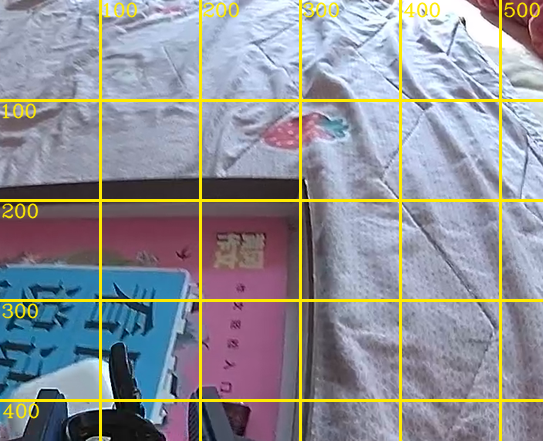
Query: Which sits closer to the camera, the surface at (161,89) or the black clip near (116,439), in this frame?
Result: the black clip near (116,439)
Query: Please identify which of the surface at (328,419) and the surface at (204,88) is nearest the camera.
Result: the surface at (328,419)
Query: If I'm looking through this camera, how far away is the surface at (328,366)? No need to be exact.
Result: 226 millimetres
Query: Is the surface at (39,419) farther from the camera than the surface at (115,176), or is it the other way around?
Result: the surface at (115,176)
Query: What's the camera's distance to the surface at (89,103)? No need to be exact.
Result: 464 millimetres
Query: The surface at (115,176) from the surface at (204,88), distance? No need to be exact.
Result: 154 millimetres
